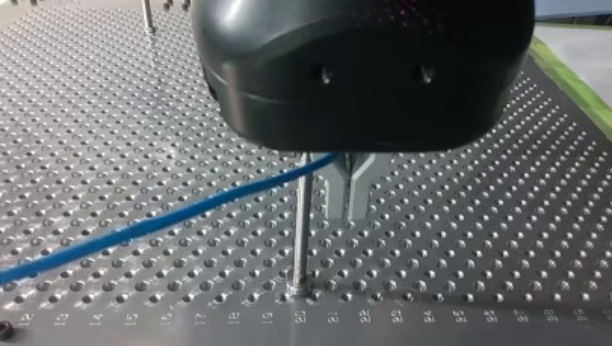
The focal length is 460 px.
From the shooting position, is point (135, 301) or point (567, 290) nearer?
point (135, 301)

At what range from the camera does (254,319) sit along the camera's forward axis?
275 mm

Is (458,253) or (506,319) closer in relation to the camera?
(506,319)

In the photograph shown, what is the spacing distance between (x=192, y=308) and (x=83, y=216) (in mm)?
125

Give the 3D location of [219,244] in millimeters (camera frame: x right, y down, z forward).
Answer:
(-61, 51, 326)

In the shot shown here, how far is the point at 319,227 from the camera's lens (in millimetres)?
345

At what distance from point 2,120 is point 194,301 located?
30.7 cm

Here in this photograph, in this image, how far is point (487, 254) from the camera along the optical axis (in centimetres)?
33.0

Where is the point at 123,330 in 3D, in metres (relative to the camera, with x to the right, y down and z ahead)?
(-0.105, 0.091, 0.264)

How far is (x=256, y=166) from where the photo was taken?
407mm

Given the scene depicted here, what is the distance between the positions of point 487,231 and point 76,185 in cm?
32.7

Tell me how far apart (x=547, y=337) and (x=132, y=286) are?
10.19 inches

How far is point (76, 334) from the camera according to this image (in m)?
0.260

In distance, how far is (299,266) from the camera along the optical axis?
0.283m

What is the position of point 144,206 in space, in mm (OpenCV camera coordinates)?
(-126, 26, 359)

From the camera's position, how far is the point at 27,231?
329 millimetres

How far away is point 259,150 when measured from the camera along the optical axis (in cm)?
42.9

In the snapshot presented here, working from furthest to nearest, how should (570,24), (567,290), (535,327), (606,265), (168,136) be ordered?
1. (570,24)
2. (168,136)
3. (606,265)
4. (567,290)
5. (535,327)

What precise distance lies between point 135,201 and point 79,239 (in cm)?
5.1

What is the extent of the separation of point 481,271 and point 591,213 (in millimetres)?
132

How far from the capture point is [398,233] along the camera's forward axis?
0.344 meters

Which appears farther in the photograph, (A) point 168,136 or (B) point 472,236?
(A) point 168,136

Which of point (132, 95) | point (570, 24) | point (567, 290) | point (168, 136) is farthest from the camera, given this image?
point (570, 24)
